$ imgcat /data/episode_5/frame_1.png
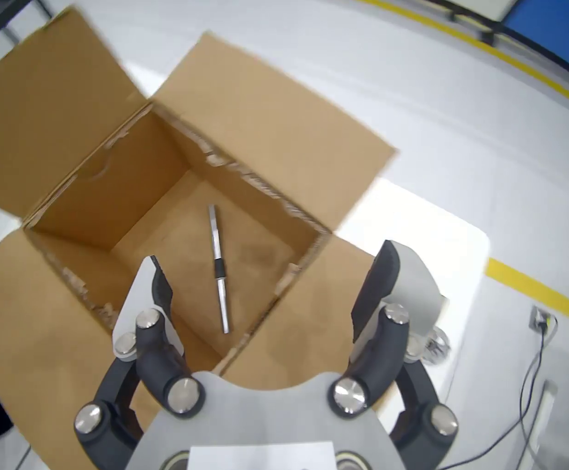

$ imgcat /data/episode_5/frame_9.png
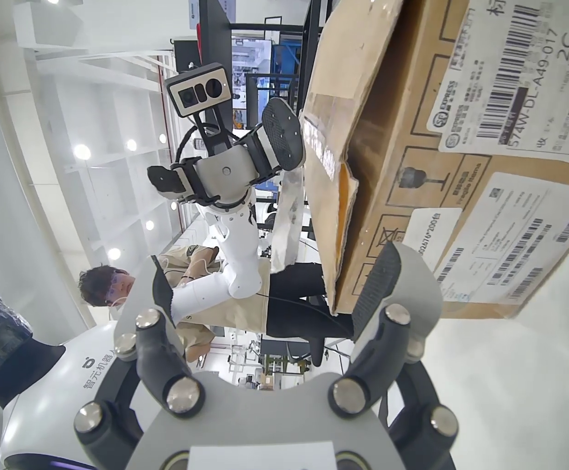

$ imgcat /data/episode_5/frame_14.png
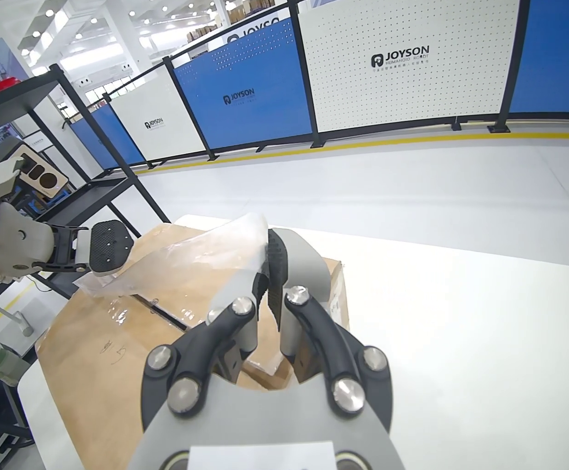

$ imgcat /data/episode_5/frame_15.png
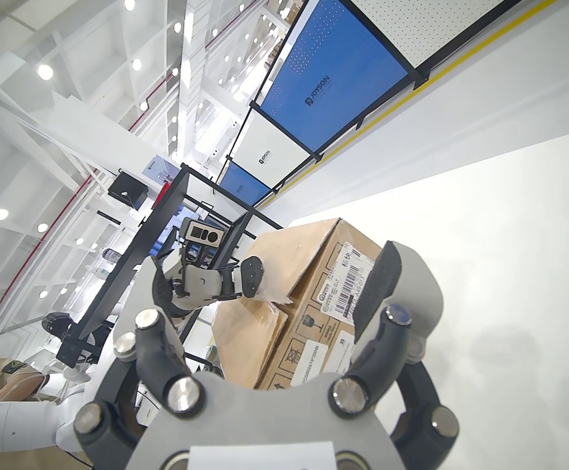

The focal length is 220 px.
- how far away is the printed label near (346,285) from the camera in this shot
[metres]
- 0.260 meters
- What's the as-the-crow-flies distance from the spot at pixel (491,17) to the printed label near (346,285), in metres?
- 2.330 meters
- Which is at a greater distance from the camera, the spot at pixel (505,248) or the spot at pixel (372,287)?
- The spot at pixel (505,248)
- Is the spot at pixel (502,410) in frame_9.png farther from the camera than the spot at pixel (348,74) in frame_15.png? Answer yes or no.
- No
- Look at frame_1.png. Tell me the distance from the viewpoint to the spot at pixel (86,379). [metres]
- 0.202 meters
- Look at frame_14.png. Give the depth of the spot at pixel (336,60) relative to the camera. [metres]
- 1.791 meters
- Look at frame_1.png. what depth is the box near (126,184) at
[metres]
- 0.345 meters
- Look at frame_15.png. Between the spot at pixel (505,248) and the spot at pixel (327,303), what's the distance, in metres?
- 0.204 meters
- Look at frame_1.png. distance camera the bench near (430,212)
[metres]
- 0.438 meters
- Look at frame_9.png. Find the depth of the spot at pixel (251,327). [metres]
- 0.868 meters
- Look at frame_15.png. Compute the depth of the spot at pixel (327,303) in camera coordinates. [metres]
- 0.249 meters
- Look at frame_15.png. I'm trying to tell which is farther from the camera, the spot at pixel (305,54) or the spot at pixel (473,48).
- The spot at pixel (305,54)
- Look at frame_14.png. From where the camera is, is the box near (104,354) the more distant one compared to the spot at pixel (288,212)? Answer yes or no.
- No
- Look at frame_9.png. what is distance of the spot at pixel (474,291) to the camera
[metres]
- 0.168 meters
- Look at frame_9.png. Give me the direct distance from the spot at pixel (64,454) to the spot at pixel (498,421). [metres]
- 0.528 meters
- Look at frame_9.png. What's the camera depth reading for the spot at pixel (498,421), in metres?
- 0.180 meters
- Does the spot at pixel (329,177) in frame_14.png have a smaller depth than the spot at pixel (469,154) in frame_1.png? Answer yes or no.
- No
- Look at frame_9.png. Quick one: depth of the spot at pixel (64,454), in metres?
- 0.266 meters
